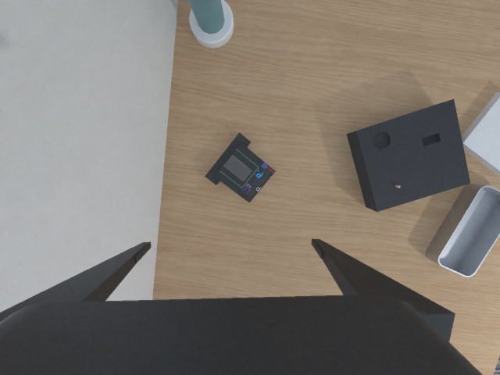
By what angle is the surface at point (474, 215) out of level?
0 degrees.
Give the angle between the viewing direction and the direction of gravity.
8 degrees.
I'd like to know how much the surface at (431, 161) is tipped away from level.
0 degrees.
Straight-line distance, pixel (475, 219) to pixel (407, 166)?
241mm.
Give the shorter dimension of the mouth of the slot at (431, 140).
18mm.
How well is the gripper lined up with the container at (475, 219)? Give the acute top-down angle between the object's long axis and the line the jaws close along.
65 degrees.
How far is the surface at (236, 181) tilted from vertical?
80 degrees.
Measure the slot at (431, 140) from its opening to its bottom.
10mm.
